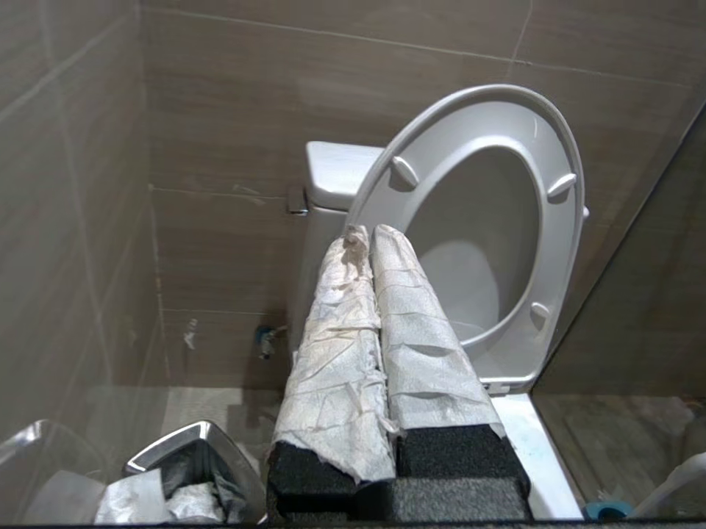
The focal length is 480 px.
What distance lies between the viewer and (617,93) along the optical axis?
930 mm

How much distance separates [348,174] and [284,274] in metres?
0.431

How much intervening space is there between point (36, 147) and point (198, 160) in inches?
19.13

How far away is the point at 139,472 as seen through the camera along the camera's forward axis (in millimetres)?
746

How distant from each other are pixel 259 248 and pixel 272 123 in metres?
0.282

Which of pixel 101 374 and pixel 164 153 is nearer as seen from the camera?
pixel 101 374

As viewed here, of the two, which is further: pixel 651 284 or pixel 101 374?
pixel 651 284

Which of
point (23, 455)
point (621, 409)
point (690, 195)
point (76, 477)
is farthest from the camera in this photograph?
point (621, 409)

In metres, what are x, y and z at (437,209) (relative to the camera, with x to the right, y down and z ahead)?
(0.112, -0.074, 0.661)

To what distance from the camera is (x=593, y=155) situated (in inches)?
39.40

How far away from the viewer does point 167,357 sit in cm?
118.1

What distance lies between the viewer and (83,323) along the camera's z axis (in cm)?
55.1

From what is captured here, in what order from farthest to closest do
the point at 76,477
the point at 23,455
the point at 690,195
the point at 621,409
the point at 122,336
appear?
the point at 621,409
the point at 690,195
the point at 122,336
the point at 76,477
the point at 23,455

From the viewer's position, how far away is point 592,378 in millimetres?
1373

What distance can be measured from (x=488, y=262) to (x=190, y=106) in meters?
0.560

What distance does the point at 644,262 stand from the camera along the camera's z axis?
3.799 feet

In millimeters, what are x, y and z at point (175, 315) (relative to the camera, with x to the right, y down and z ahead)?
(-419, 120, 1099)

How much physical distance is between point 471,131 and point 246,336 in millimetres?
789

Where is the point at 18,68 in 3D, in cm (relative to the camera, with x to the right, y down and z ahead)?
(-26.5, -15.5, 36.2)

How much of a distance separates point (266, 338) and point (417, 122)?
730 millimetres

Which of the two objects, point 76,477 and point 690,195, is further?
point 690,195

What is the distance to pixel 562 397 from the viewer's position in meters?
1.413

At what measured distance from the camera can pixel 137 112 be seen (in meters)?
0.747
